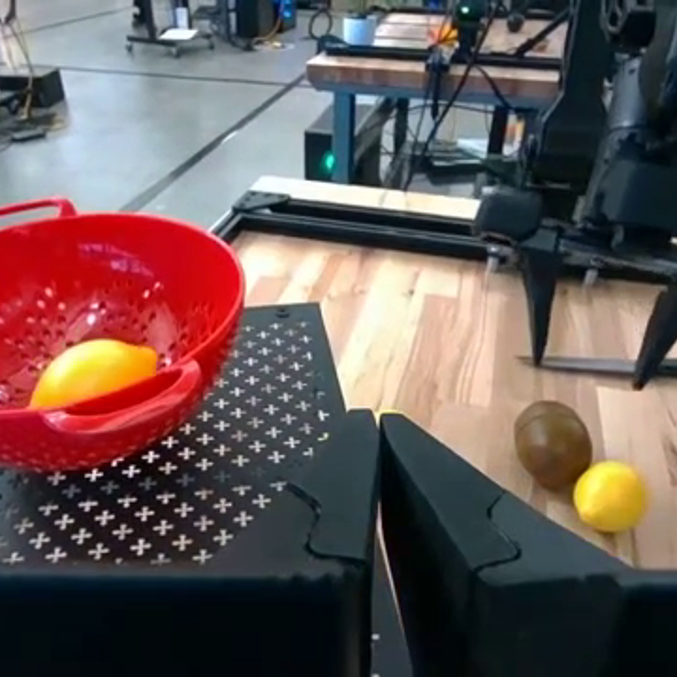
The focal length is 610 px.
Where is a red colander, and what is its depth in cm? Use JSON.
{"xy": [51, 283], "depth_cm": 31.1}
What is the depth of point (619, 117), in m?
0.38
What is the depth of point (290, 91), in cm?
482.3
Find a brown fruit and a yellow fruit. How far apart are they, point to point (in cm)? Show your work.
Brown fruit: pixel (553, 442), depth ≈ 42.2 cm
Yellow fruit: pixel (608, 491), depth ≈ 39.0 cm
Gap across the image ≈ 3.5 cm
Depth gap = 42.2 − 39.0 = 3.2 cm
Distance = √(gap across the image² + depth gap²) = √(3.5² + 3.2²) = 4.7 cm
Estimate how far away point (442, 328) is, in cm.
60.9
